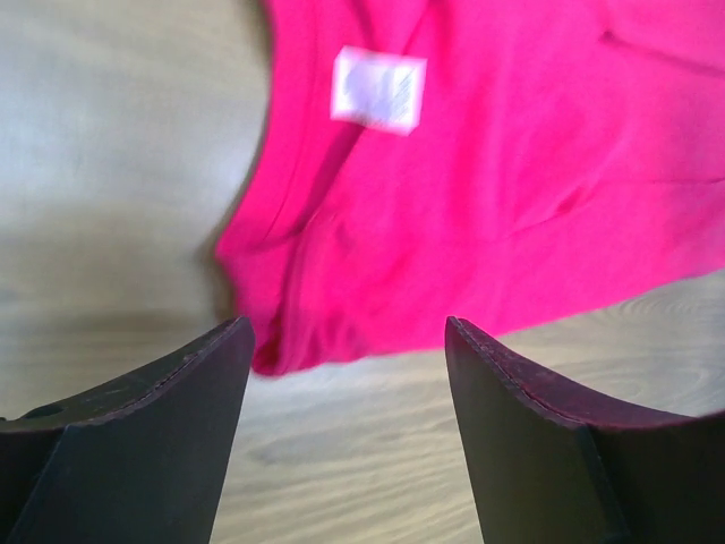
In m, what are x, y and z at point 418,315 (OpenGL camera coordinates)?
(0.027, -0.019, -0.227)

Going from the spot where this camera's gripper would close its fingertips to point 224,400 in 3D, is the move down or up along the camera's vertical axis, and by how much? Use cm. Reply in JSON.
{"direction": "down", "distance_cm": 1.8}

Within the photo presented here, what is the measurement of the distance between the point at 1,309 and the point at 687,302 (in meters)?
0.551

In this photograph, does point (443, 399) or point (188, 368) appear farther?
point (443, 399)

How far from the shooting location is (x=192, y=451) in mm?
102

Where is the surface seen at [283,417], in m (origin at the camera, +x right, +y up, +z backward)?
(-0.038, -0.064, -0.203)

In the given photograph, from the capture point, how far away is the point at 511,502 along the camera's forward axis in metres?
0.088

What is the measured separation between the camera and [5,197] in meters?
0.137

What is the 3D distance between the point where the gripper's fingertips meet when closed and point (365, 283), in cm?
5.9

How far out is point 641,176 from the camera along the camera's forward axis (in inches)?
13.93

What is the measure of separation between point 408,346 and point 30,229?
6.36 inches

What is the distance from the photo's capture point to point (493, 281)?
0.250 meters

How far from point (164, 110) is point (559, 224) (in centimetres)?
24.5

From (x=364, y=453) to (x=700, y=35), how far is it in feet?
1.472

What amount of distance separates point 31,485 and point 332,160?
0.161 m

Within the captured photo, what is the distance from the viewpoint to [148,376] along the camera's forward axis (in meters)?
0.094

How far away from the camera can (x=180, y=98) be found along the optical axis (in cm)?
16.1

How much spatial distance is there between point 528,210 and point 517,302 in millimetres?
57

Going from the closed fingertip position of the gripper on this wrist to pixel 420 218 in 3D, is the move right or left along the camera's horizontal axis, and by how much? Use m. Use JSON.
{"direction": "right", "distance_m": 0.033}

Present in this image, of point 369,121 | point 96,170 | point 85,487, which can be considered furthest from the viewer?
point 369,121

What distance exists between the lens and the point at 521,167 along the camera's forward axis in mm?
261

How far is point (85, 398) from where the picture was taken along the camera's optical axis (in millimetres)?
83

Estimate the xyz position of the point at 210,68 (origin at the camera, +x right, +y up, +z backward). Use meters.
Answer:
(-0.059, 0.079, -0.166)

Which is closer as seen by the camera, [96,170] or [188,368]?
[188,368]

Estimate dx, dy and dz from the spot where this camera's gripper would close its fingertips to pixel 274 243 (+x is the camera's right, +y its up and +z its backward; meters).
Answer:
(-0.032, 0.031, -0.033)

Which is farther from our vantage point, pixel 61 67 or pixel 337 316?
pixel 337 316

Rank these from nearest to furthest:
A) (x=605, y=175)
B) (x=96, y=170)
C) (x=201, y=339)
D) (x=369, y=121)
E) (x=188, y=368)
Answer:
(x=188, y=368), (x=201, y=339), (x=96, y=170), (x=369, y=121), (x=605, y=175)
